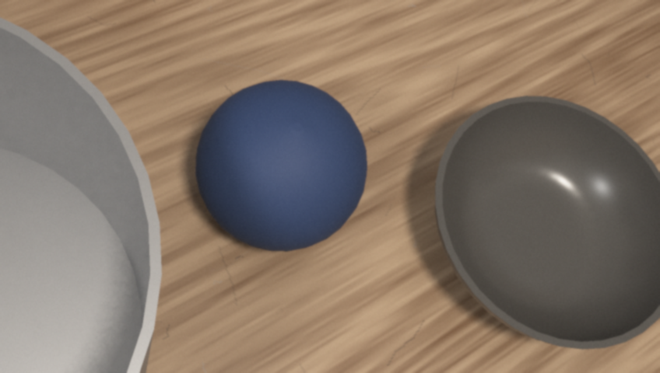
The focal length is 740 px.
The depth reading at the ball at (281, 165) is 255mm.
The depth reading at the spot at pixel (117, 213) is 269mm.
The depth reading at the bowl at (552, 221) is 341mm.
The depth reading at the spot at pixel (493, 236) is 331mm.
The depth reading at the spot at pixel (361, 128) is 342mm.
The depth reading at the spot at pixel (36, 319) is 274mm.
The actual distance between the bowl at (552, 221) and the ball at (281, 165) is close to 150mm.
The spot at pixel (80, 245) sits 288mm from the camera.
